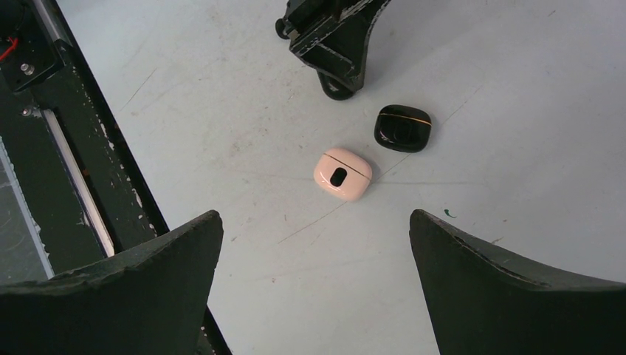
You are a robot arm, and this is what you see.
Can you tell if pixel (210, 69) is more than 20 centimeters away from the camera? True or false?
True
